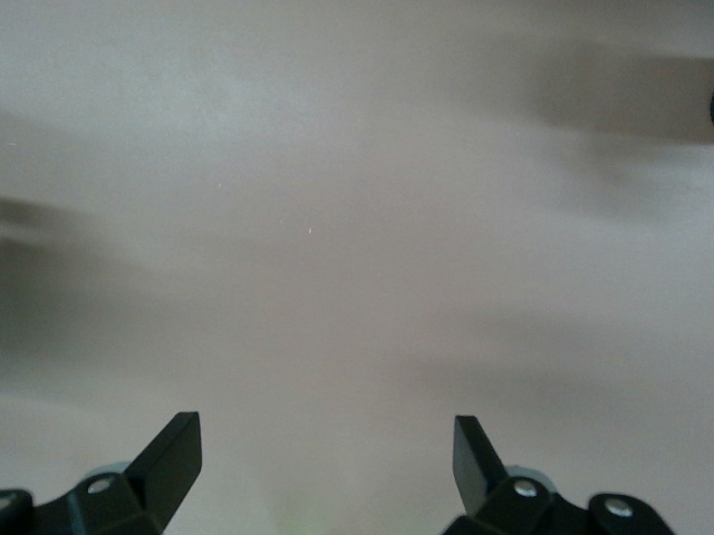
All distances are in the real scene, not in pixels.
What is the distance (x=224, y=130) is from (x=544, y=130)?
398 millimetres

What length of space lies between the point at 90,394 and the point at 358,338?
0.402 m

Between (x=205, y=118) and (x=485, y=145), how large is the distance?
1.156ft

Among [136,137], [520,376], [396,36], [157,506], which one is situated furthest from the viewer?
[520,376]

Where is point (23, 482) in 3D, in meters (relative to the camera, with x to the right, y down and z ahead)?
(-0.515, 0.327, 0.657)

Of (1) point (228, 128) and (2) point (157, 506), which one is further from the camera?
(1) point (228, 128)

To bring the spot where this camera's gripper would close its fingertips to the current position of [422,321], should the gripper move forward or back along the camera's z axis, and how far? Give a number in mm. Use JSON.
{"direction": "forward", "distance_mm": 416}

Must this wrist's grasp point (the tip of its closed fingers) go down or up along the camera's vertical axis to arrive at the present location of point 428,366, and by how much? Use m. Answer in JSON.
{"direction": "down", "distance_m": 0.073}

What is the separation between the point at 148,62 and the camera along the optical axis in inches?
20.96

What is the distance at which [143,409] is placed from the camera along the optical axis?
2.049ft

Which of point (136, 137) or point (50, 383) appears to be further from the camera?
point (50, 383)

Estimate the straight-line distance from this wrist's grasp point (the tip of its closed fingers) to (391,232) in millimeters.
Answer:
412

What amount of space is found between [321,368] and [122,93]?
0.441 meters

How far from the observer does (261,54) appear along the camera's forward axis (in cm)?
52.4

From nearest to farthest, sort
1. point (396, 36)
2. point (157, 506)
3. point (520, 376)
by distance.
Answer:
point (157, 506) → point (396, 36) → point (520, 376)

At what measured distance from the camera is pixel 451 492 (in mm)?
627

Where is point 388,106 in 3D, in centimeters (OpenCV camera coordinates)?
(3.6, -20.0, 52.9)

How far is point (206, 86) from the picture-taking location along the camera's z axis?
1.753ft

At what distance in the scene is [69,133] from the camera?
0.553 metres

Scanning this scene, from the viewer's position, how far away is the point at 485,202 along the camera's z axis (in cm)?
54.6

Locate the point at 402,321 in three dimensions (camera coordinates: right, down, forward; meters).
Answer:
(0.057, 0.070, 0.581)

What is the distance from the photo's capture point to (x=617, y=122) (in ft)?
1.708

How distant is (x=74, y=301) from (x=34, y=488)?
316 mm

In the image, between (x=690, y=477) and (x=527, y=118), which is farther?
(x=690, y=477)

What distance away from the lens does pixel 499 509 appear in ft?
0.321

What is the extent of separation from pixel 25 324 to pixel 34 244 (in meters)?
0.119

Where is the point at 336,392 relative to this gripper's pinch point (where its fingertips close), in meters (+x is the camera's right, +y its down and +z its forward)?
(-0.022, 0.114, 0.441)
